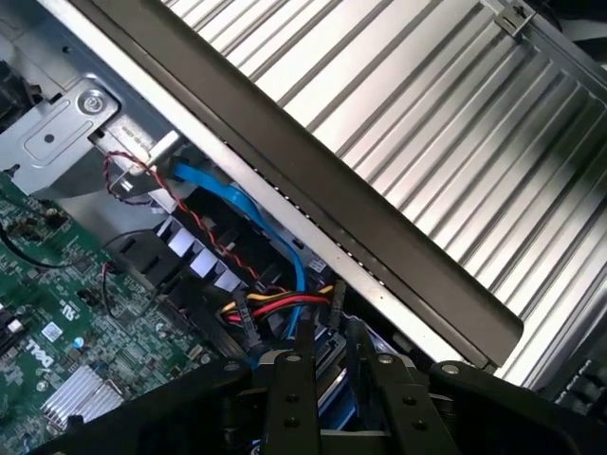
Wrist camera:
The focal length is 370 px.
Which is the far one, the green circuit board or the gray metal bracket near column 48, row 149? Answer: the green circuit board
